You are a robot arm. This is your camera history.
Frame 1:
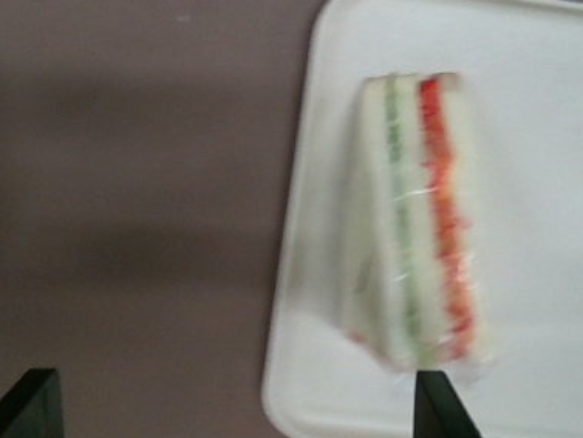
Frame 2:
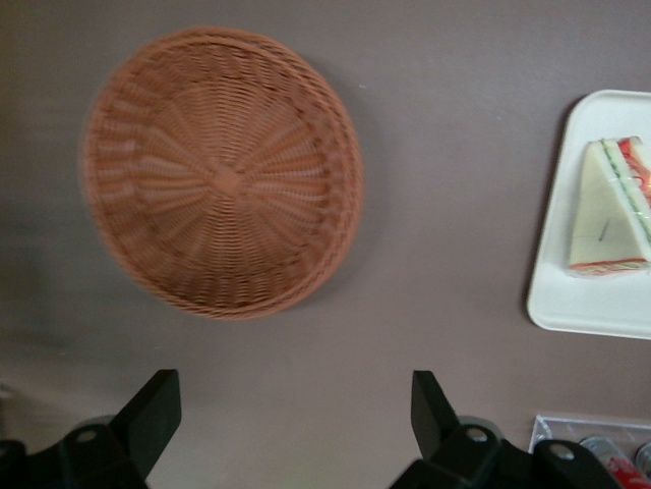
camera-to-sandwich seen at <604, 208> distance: 402 mm
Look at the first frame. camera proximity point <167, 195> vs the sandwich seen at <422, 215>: the sandwich seen at <422, 215>
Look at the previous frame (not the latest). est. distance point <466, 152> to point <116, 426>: 264 mm
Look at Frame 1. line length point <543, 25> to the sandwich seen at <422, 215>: 124 mm
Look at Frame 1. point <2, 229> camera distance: 333 mm
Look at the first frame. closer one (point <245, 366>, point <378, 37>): point <378, 37>
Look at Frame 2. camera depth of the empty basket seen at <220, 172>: 438 mm
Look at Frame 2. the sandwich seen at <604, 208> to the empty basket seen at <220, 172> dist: 407 mm
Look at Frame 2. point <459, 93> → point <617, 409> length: 438 mm
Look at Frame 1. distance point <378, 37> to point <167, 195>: 140 mm
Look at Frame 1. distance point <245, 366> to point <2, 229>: 159 mm
